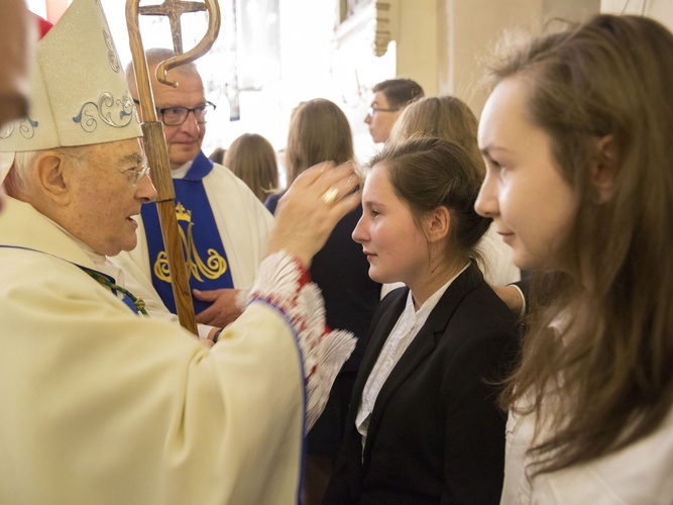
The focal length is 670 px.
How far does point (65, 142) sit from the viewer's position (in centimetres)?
165

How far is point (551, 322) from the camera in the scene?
4.41 ft

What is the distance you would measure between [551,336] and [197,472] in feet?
2.40

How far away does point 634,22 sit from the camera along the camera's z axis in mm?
1135

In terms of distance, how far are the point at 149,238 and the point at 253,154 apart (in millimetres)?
1777

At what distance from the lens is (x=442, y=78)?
19.3 ft

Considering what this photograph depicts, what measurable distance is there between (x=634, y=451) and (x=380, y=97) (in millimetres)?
2887

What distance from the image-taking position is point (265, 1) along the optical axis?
9631 millimetres

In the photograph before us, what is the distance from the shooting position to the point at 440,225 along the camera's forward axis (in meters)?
2.01

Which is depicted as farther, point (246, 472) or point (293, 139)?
point (293, 139)

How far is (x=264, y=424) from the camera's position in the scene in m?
1.33

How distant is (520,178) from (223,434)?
2.42 feet

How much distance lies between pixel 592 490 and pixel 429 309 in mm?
874

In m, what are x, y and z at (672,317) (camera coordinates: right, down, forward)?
(0.53, 0.10, 1.06)

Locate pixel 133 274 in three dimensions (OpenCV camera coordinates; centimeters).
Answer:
(-75, 8, 247)

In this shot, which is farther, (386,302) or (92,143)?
(386,302)

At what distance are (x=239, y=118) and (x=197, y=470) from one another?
10042 mm

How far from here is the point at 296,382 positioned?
1403 mm

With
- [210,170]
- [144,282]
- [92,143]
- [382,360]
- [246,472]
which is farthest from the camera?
[210,170]

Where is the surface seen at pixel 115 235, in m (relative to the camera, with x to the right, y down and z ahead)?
(-0.56, -0.04, 1.70)

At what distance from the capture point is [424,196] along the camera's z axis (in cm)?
201

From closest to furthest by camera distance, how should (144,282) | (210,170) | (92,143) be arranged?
(92,143) → (144,282) → (210,170)
